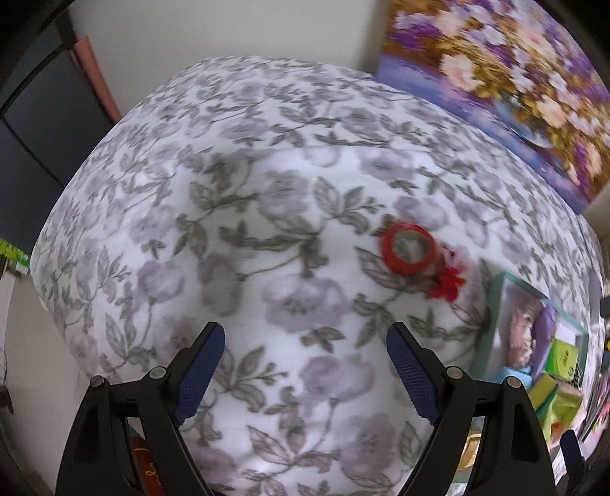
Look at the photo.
Input: How much farther from the camera is the red tape roll at x=408, y=248 than the spot at pixel x=241, y=382? Use m.
Output: 0.041 m
Input: How much farther from the camera is the spot at pixel x=246, y=304 than the spot at pixel x=307, y=411? Use m.
Output: 0.034 m
Input: How much farther from the camera is the spot at pixel x=288, y=130 than the teal-rimmed white tray at x=482, y=343? Use m.
Output: 0.110 m
Input: Let me know whether the spot at pixel x=330, y=213 is farther from the camera than 0.2 m. (yes/no)
Output: Yes
Input: Estimate depth: the spot at pixel x=281, y=226. Use m.
Output: 0.238 m
Input: Give me the depth of the spot at pixel x=155, y=355. Use m.
Output: 0.192 m
